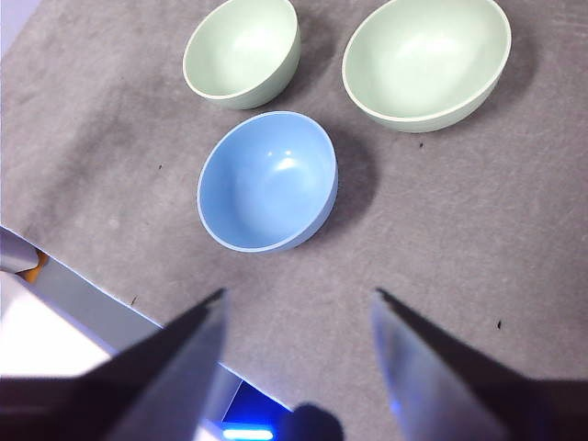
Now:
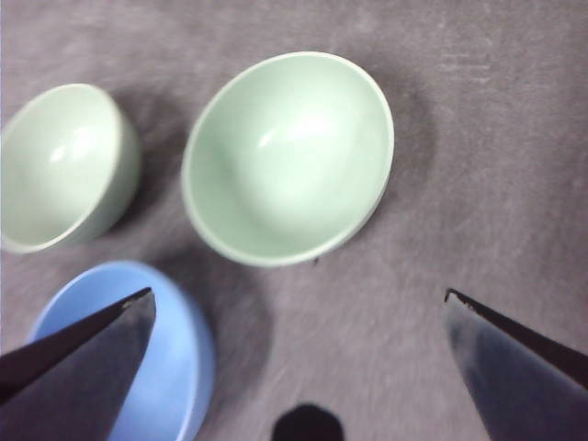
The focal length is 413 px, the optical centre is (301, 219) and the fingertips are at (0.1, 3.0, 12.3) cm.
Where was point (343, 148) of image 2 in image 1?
[460, 68]
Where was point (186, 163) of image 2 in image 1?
[344, 54]
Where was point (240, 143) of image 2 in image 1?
[383, 52]
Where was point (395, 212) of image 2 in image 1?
[491, 118]
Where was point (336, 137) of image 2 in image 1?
[457, 60]
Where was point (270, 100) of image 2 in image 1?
[414, 22]
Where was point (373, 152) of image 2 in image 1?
[486, 69]
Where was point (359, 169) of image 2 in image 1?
[472, 82]
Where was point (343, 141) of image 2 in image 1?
[462, 63]
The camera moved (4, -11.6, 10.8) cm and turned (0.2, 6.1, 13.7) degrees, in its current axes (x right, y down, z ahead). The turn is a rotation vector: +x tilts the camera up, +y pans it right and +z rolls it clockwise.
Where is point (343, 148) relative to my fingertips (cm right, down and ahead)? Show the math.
Same point in image 1: (460, 68)
Lens distortion: small
Without the rotation = (460, 68) rotated by (-0.2, -6.1, -13.7) degrees = (373, 47)
Disparity in y = 47 - 148 = -101 px
Pixels from centre = 47 - 219 = -172 px
Depth = (focal length * move down - pixels from centre * move ahead) / disparity = (413 * (-11.6) - (-172) * 10.8) / (-101) = (-4790.8 - (-1857.6)) / (-101) = -2933.2 / (-101) = 29.0 cm
Right of the camera = (x - centre x) * depth / focal length = (343 - 301) * 29.0 / 413 = 2.9 cm
Down from the camera = (y - centre y) * depth / focal length = (148 - 219) * 29.0 / 413 = -5.0 cm
Offset = (right, down, depth) - fingertips = (2.9, -5.0, 29.0) - (0.1, 3.0, 12.3) = (2.8, -8.0, 16.7) cm
Is that point where the fingertips would close? no
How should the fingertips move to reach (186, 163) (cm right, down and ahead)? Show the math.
Same point in image 1: (344, 54)
Lens distortion: small
Without the rotation = (344, 54) rotated by (-0.2, -6.1, -13.7) degrees = (260, 55)
Disparity in y = 55 - 163 = -108 px
Pixels from centre = 55 - 219 = -164 px
Depth = (focal length * move down - pixels from centre * move ahead) / disparity = (413 * (-11.6) - (-164) * 10.8) / (-108) = (-4790.8 - (-1771.2)) / (-108) = -3019.6 / (-108) = 28.0 cm
Right of the camera = (x - centre x) * depth / focal length = (186 - 301) * 28.0 / 413 = -7.8 cm
Down from the camera = (y - centre y) * depth / focal length = (163 - 219) * 28.0 / 413 = -3.8 cm
Offset = (right, down, depth) - fingertips = (-7.8, -3.8, 28.0) - (0.1, 3.0, 12.3) = (-7.9, -6.8, 15.7) cm
Is that point where the fingertips would close? no
